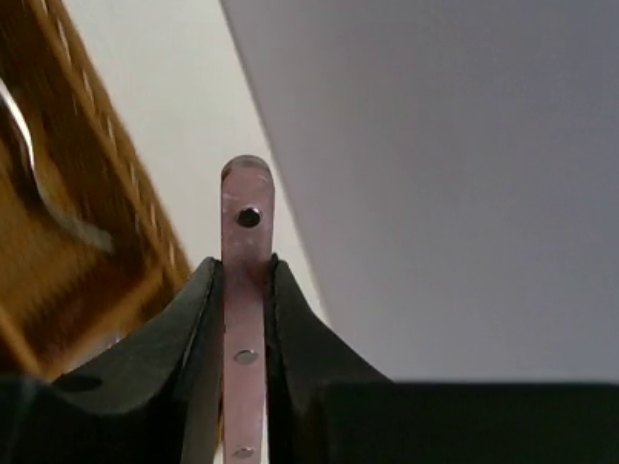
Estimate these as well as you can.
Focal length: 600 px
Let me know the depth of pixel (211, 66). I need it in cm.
~45.0 centimeters
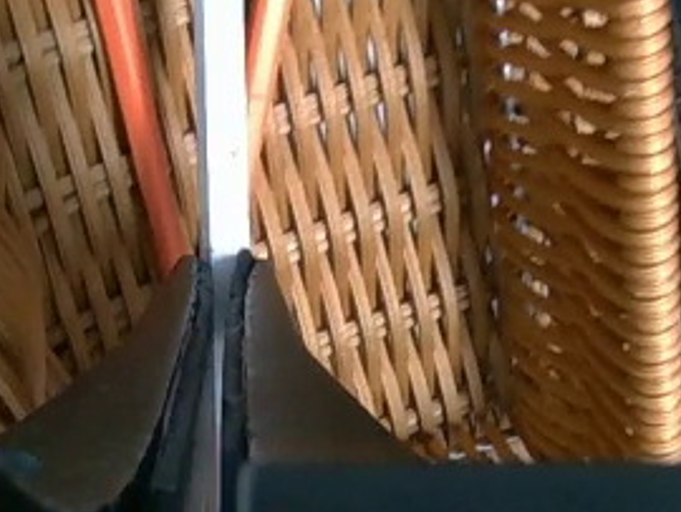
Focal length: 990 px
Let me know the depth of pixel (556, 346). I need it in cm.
~18.6 centimeters
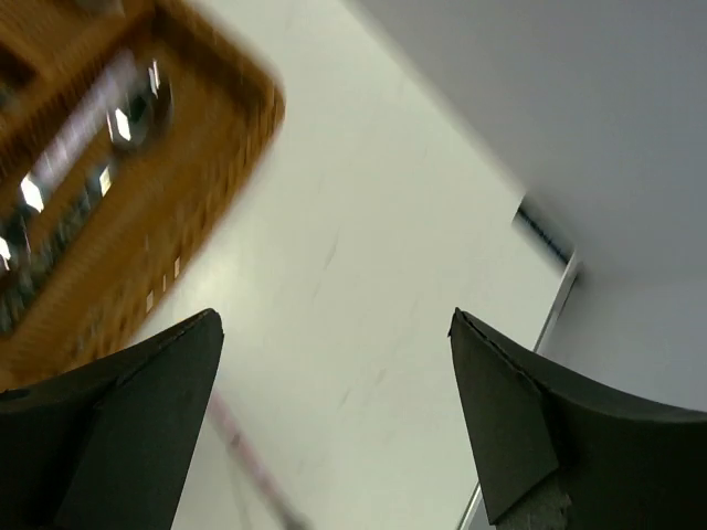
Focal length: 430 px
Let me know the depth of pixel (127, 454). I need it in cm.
~8.7 centimeters
